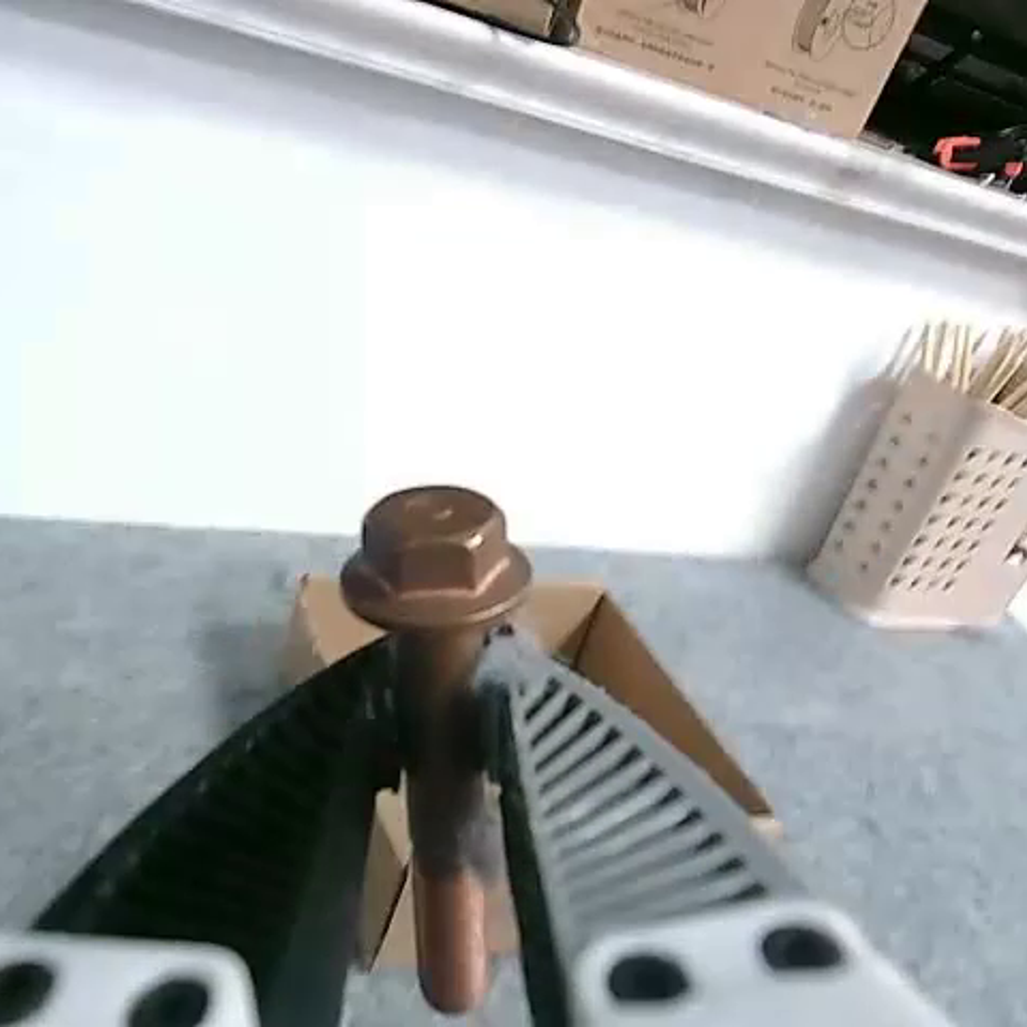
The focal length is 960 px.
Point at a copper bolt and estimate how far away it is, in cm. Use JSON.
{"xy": [433, 561], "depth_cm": 10.4}
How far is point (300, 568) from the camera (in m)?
0.497
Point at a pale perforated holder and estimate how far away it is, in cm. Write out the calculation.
Pixel: (970, 501)
Edge pixels: (903, 625), (1010, 415)
Size in pixels = √((1010 − 903)² + (625 − 415)²) = 236 px
Physical size ≈ 15.0 cm
Distance from the camera = focal length × physical size ÷ size in pixels = 960 × 15.0 ÷ 236 = 61.0 cm
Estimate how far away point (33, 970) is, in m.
0.073
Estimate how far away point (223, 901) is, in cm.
8.5
